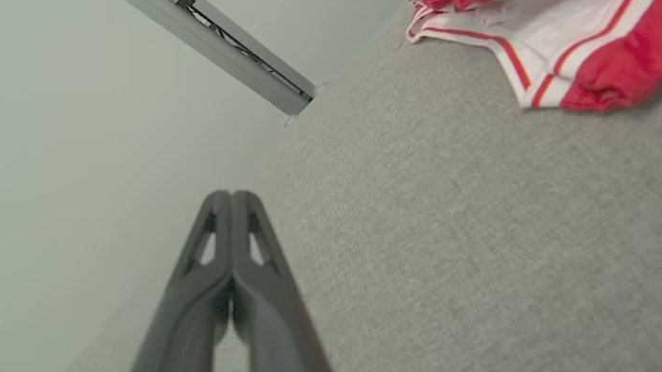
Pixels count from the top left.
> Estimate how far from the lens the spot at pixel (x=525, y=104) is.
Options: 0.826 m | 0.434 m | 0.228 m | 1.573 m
0.228 m
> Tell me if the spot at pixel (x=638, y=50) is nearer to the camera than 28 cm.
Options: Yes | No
Yes
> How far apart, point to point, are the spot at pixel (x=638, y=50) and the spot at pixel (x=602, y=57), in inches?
0.4 in
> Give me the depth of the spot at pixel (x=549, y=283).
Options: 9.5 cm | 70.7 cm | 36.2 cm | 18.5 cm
18.5 cm
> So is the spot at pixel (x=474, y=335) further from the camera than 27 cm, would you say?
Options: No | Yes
No
